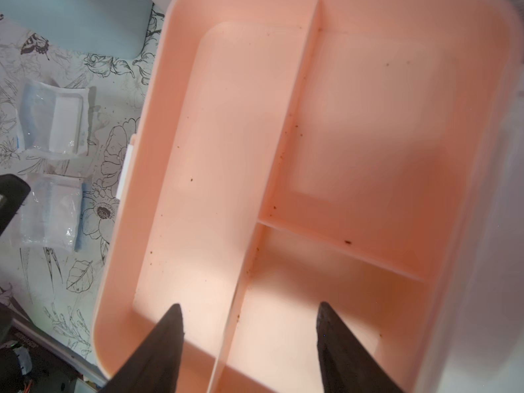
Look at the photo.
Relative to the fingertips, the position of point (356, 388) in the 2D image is lower.
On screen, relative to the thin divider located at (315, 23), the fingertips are lower.
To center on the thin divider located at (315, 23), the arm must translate right.
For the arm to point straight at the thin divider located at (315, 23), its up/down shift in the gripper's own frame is 10.6 centimeters up.
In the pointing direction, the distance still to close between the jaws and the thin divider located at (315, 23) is 6.6 centimeters.
